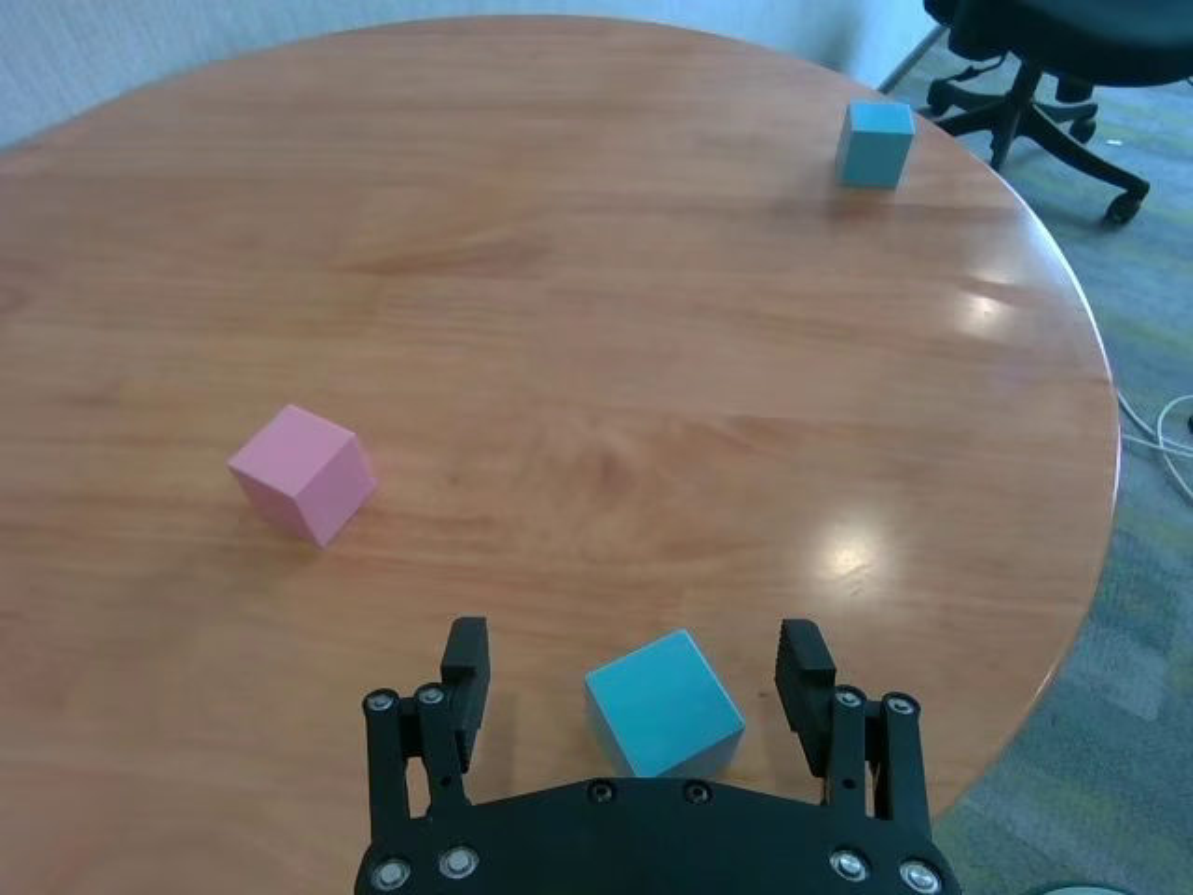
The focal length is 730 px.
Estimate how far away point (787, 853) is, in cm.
9.9
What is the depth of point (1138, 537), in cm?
108.7
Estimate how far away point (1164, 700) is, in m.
0.936
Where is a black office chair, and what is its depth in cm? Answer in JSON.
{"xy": [1044, 56], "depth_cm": 132.5}
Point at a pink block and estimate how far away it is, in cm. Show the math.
Location: (302, 472)
Opposite edges: (260, 426), (351, 517)
Span in pixels = √((351 − 260)² + (517 − 426)²) = 129 px
Real span ≈ 4.3 cm
Distance from the camera = focal length × real span / span in pixels = 730 × 4.3 / 129 = 24.3 cm
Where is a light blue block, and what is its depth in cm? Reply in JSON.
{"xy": [662, 700], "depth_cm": 18.1}
